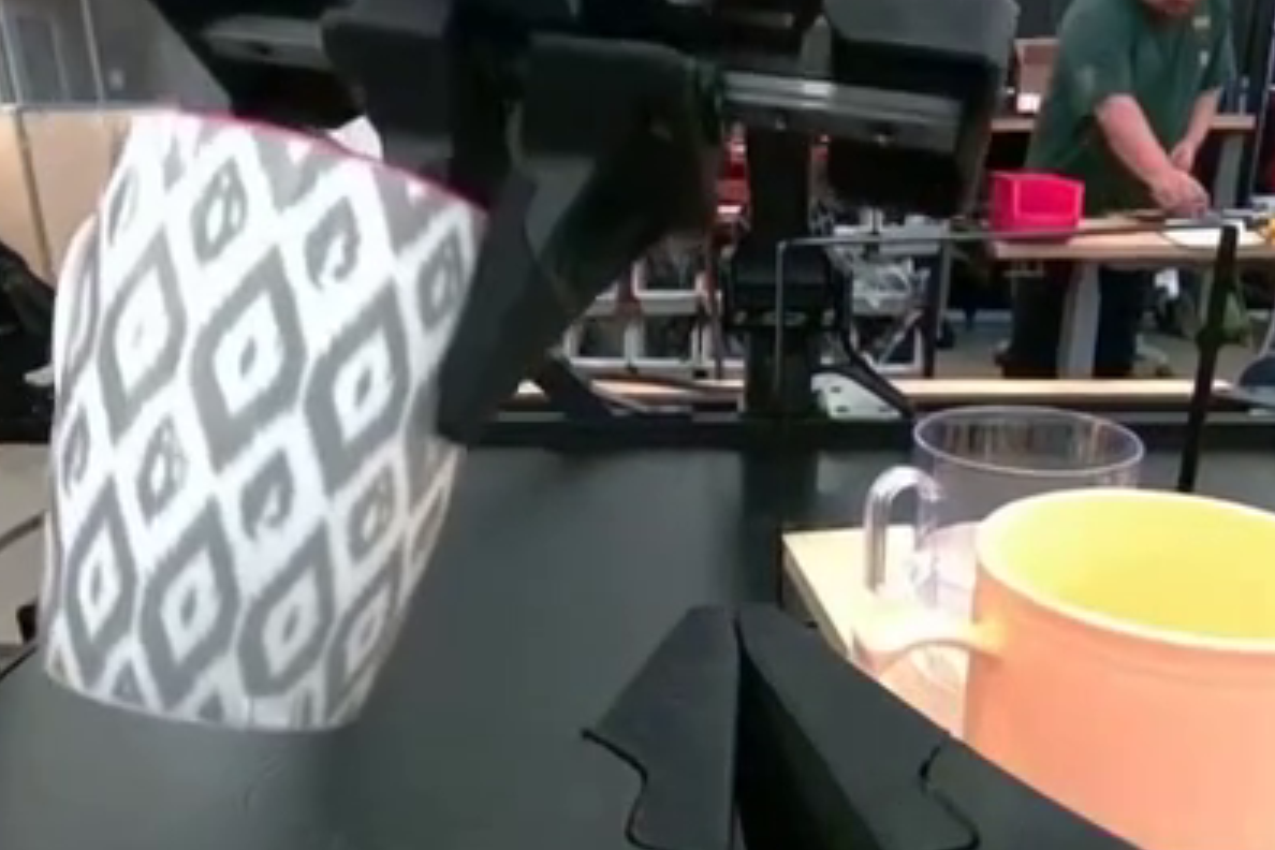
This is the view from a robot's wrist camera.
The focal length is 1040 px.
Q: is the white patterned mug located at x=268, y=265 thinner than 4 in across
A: Yes.
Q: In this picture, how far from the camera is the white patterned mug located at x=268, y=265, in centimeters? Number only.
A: 18.1
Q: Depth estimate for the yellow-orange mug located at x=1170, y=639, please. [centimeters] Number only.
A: 20.3
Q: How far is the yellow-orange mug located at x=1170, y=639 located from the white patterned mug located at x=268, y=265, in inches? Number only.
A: 7.2
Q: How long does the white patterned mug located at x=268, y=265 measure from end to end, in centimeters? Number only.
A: 10.8
